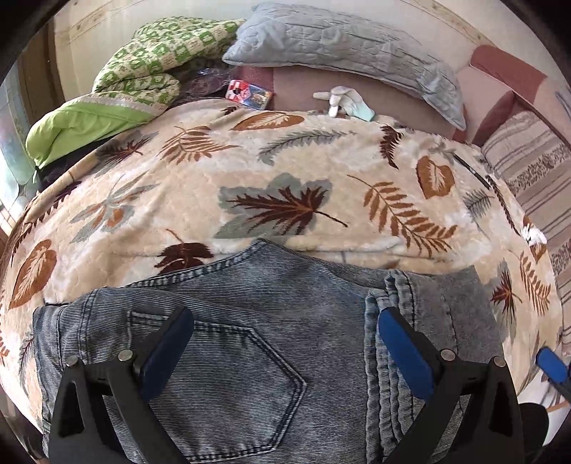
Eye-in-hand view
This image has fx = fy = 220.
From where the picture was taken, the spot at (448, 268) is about 223 mm away.
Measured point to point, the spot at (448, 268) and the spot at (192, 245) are 309 mm apart.
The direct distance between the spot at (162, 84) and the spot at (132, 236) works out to 423 mm.
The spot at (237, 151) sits 336 mm from the camera.
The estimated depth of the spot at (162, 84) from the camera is 359 mm.
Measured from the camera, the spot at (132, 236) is 212 mm away.
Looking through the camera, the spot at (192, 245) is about 215 mm away.
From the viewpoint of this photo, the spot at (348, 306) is 183 mm away.
